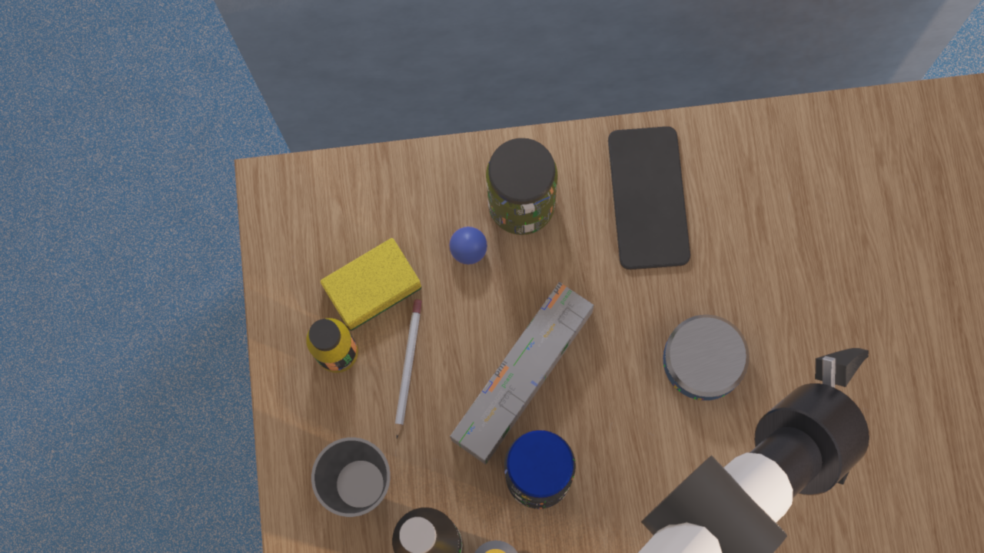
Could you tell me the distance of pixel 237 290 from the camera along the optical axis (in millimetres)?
2379

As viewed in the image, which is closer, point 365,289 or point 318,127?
point 365,289

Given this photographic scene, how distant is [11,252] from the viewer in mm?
2404

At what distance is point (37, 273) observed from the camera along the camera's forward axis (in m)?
2.394

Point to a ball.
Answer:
(468, 245)

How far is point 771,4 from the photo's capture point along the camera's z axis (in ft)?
5.638

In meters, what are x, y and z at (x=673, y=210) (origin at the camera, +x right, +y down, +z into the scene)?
(0.193, -0.070, 1.451)

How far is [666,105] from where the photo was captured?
203.3cm

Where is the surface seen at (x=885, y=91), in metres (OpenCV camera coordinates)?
(0.427, -0.201, 1.486)

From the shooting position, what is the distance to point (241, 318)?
236.7cm

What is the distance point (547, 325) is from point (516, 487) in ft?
0.631

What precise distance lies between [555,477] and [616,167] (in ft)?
1.204

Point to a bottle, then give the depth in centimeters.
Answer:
[332, 345], 133.2 centimeters

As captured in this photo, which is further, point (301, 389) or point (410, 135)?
point (410, 135)

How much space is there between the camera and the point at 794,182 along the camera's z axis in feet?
4.803

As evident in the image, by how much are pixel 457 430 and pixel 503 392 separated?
59mm

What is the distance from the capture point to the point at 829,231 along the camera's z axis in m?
1.450

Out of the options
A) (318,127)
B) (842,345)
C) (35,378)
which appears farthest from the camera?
(35,378)

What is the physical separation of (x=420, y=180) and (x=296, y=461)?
0.327 m
